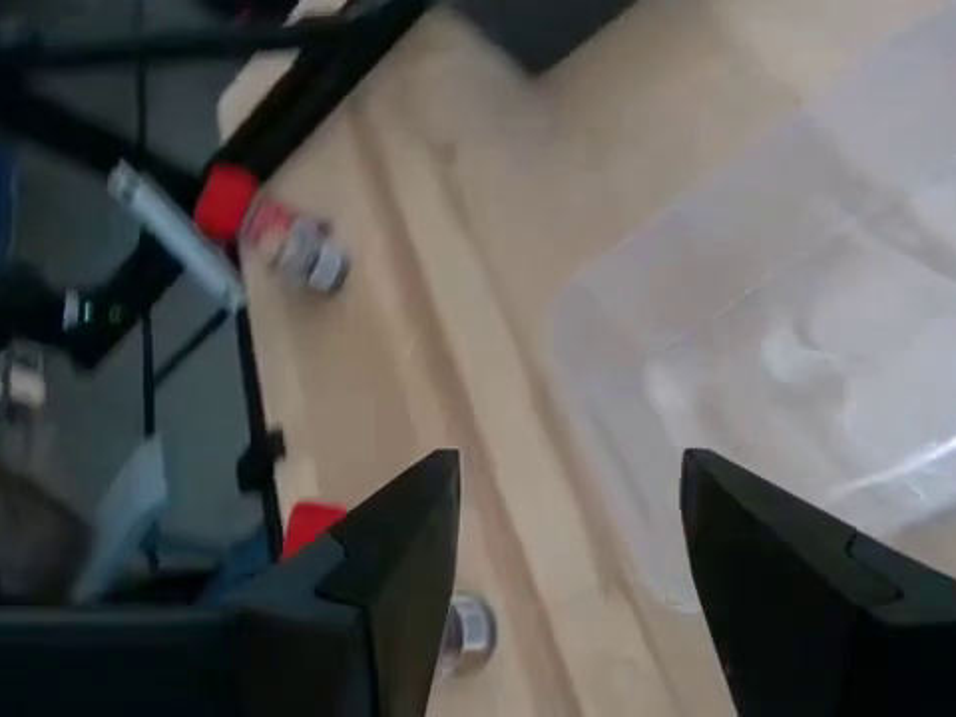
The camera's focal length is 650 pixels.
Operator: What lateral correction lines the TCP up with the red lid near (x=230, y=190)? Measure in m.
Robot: Left: 0.21 meters.
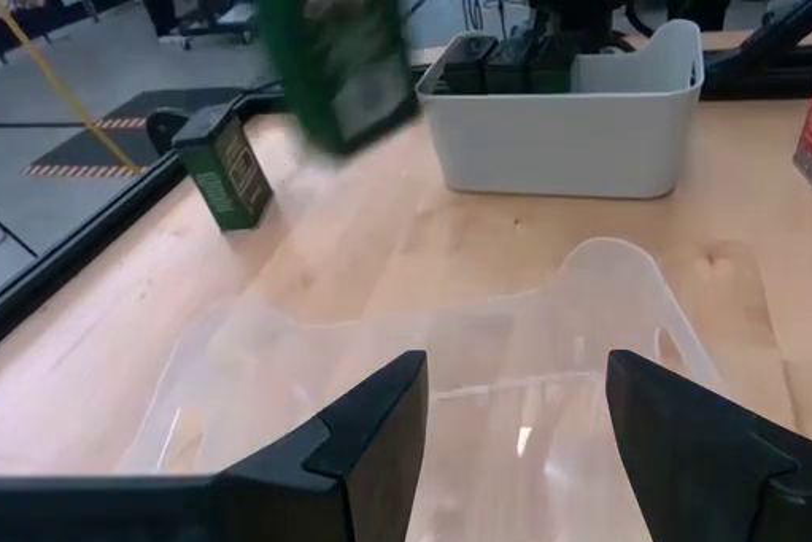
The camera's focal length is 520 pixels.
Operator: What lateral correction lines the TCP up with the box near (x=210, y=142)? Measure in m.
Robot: Left: 0.19 meters.
